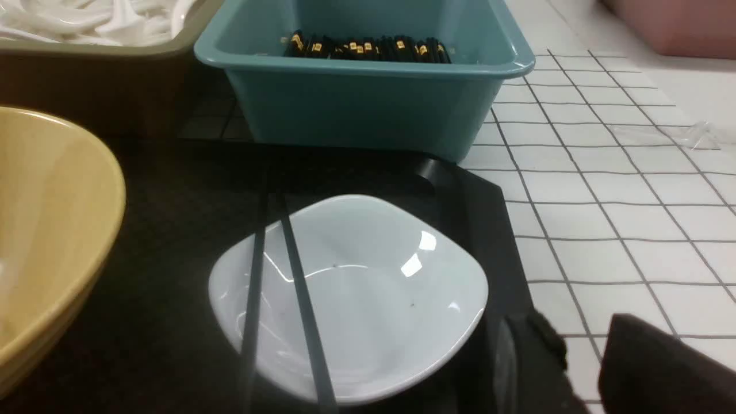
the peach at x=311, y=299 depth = no peach in view
dish (x, y) = x=379, y=287
